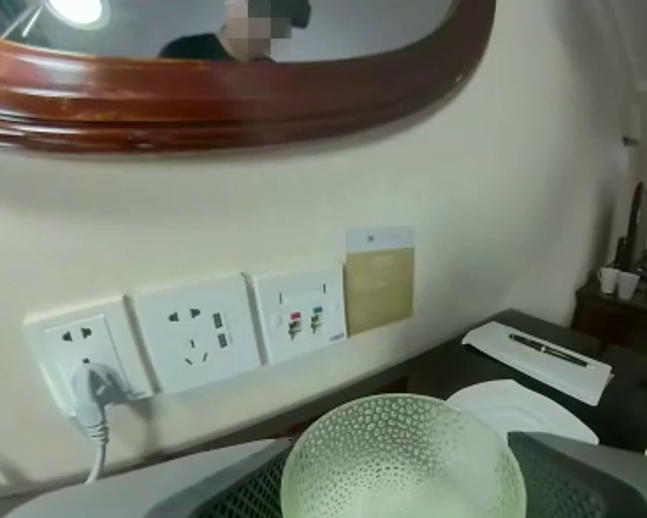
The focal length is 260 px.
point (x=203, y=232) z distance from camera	8.6 in
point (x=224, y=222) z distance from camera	8.9 in
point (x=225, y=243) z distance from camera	9.0 in
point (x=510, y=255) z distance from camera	17.1 in
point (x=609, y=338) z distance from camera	24.5 in
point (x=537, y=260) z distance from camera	19.7 in
